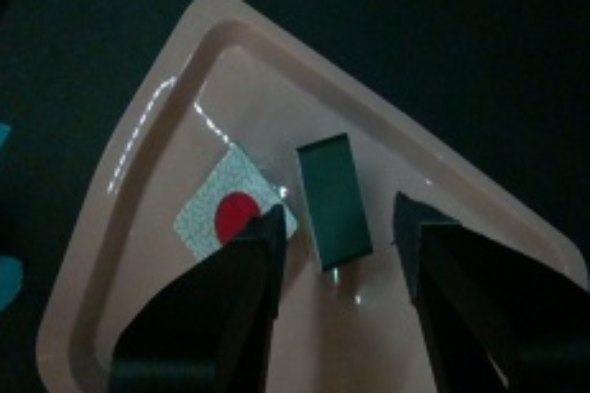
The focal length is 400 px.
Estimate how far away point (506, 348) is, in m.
0.074
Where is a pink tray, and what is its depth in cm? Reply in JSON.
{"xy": [185, 116], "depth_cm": 18.3}
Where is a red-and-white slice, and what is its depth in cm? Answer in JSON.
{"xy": [228, 223], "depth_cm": 16.0}
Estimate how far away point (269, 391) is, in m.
0.176
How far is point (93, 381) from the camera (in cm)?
16.4
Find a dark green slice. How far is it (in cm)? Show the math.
Location: (330, 197)
Edges: (308, 207), (360, 196)
Span in pixels = sqrt((360 - 308)**2 + (207 - 196)**2) = 53 px
Real span ~ 2.0 cm
Distance = focal length * real span / span in pixels = 400 * 2.0 / 53 = 15.1 cm
